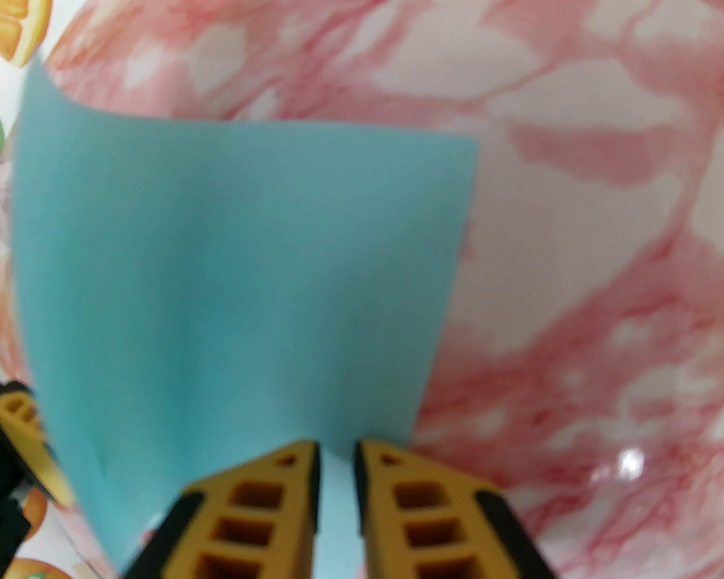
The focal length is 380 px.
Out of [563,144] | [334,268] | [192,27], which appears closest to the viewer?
[563,144]

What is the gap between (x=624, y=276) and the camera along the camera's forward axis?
6.1 cm

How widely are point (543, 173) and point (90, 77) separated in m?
0.234

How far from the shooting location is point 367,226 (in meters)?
0.087

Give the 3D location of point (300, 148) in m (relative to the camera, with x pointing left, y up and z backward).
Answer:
(0.011, 0.033, -0.094)

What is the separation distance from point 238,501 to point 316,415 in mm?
36

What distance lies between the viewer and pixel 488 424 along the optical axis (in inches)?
3.04

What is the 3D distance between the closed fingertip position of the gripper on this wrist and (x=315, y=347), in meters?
0.033

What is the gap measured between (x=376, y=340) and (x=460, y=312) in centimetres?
2.1

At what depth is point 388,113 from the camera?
82mm

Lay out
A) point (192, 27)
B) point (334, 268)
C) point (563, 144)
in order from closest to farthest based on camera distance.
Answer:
point (563, 144) < point (334, 268) < point (192, 27)

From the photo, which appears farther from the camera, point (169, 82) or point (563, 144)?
point (169, 82)

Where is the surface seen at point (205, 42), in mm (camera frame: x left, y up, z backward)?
(49, 85, -109)

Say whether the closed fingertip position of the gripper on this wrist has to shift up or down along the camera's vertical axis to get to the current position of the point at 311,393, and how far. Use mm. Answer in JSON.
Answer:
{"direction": "up", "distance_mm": 18}

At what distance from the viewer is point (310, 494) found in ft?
0.233

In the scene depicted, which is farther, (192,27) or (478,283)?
(192,27)

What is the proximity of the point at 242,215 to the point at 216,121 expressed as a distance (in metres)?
0.034

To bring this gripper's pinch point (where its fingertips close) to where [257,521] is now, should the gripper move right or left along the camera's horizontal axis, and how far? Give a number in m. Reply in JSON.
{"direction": "left", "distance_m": 0.018}

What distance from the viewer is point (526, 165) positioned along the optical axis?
69mm

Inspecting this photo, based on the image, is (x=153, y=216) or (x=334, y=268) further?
(x=153, y=216)

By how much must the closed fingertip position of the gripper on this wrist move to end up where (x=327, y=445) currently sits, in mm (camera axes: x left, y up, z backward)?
(6, 2, -7)

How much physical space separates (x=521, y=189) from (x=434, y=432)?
5.9 cm

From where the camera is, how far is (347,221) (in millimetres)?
89

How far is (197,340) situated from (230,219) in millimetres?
42

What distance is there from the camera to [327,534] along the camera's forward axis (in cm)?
10.0

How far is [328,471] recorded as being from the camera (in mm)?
97

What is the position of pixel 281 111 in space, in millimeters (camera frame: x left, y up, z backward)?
(17, 45, -96)
